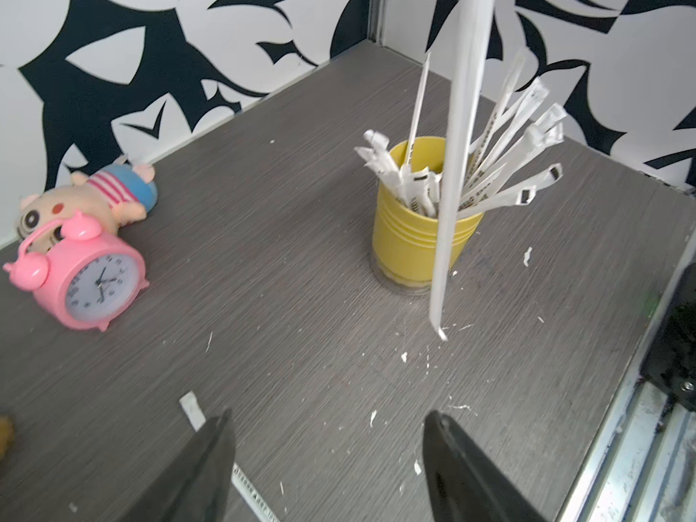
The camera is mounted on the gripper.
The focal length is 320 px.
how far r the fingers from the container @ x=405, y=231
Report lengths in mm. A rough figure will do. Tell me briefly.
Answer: I estimate 261mm.
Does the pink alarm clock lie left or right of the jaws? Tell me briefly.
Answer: left
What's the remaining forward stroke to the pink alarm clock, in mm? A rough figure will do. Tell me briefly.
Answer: I'd say 245mm.
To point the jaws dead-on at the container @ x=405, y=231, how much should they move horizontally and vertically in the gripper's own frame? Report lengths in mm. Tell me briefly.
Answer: It's 85mm right and 43mm down.
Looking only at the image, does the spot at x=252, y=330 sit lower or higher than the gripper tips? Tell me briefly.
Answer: The spot at x=252, y=330 is higher in the image.
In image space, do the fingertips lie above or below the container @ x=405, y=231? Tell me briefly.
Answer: In the photo, the fingertips are below the container @ x=405, y=231.
